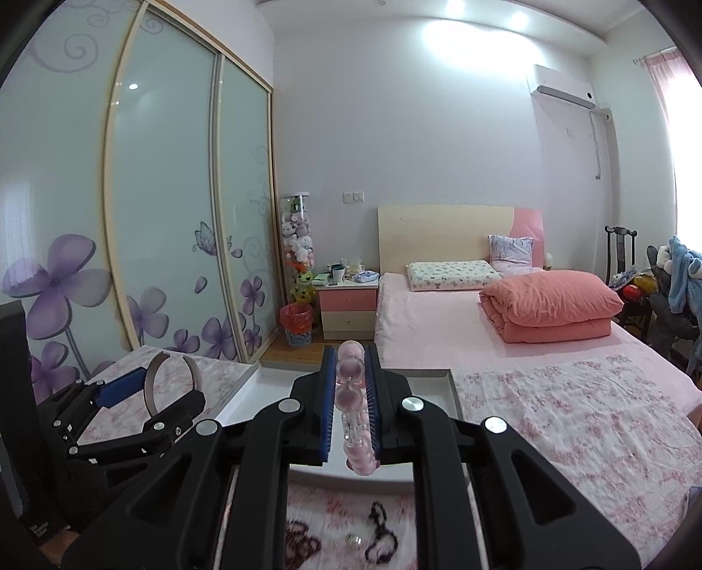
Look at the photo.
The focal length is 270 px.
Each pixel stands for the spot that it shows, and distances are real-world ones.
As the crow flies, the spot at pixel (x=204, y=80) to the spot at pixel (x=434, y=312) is 1980 millimeters.
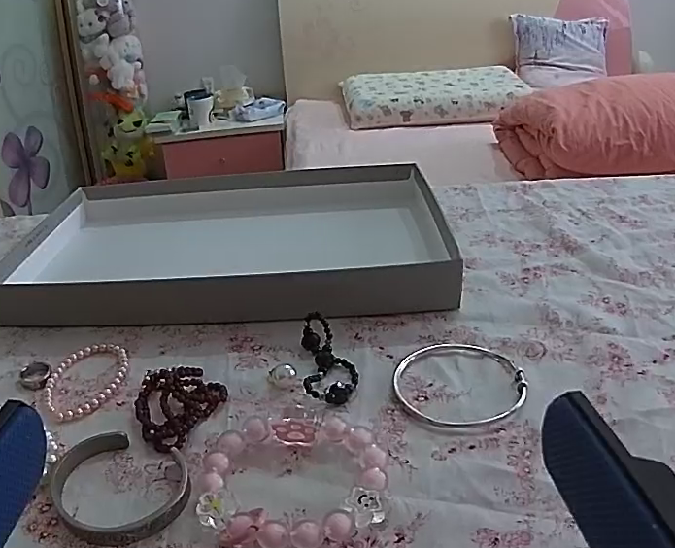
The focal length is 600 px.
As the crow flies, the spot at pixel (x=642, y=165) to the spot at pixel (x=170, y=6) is 1853 millimeters.
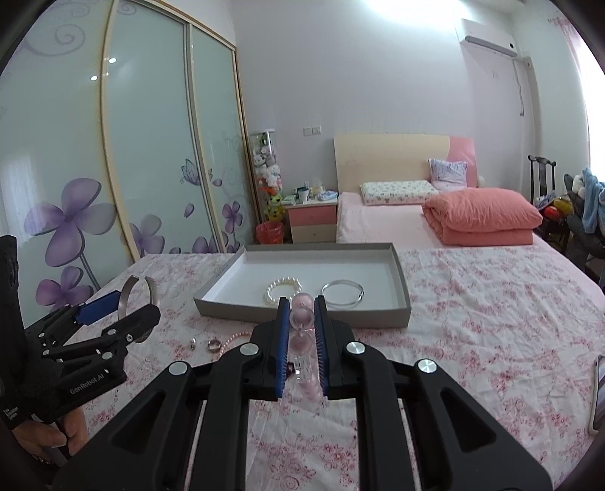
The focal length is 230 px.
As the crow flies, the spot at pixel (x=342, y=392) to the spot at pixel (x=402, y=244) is 1217 millimeters.
